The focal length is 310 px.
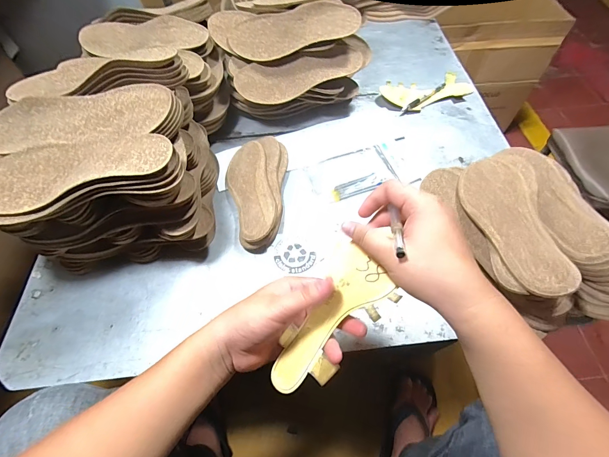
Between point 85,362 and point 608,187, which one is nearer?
point 85,362

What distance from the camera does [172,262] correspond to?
522 millimetres

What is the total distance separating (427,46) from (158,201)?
794 millimetres

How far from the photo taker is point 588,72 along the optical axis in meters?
1.530

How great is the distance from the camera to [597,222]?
1.231 feet

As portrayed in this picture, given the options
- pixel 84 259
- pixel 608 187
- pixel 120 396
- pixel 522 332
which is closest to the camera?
pixel 522 332

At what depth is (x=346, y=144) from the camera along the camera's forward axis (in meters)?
0.631

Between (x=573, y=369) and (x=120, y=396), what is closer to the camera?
(x=120, y=396)

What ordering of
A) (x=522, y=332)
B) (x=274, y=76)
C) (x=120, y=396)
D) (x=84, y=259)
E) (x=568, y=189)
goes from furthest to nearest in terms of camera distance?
(x=274, y=76) → (x=84, y=259) → (x=568, y=189) → (x=120, y=396) → (x=522, y=332)

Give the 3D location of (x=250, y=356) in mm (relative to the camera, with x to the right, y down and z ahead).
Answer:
(-58, 136, 329)

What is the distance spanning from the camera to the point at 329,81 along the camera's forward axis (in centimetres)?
60.3

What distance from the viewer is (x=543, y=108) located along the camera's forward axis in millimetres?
1330

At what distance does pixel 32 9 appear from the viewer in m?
1.047

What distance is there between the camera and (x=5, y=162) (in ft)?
1.284

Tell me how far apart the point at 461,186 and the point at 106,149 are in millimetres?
491

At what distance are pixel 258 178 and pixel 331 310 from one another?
0.302m

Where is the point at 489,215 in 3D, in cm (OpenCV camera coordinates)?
(25.4, -1.8, 42.2)

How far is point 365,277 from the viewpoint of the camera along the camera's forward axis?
33.3 centimetres

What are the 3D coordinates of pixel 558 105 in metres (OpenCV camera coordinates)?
(1.088, -0.527, 1.321)

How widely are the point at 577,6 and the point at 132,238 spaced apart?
2557mm

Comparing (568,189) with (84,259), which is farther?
(84,259)

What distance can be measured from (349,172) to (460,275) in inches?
14.25

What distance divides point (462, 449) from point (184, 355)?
12.69 inches
